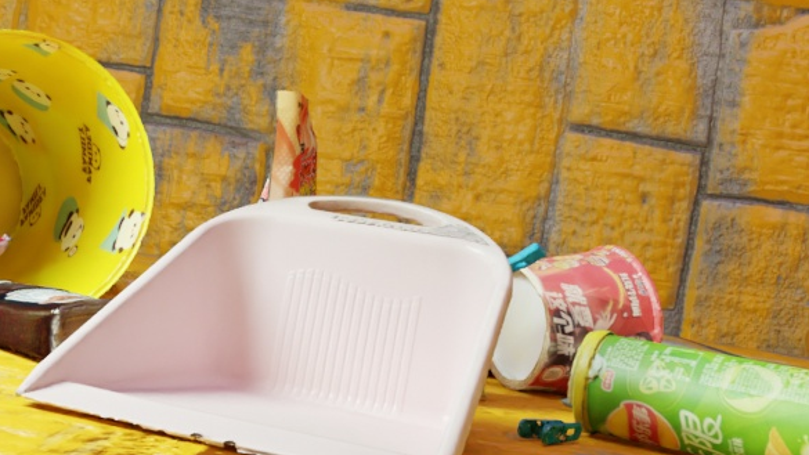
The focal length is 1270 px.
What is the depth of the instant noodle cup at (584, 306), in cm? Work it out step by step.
Endpoints: (497, 336), (663, 336)
Real size ≈ 14.4 cm
Apparent size = 663 - 497 = 166 px
Distance = focal length × real size / apparent size = 1270 × 14.4 / 166 = 110.2 cm
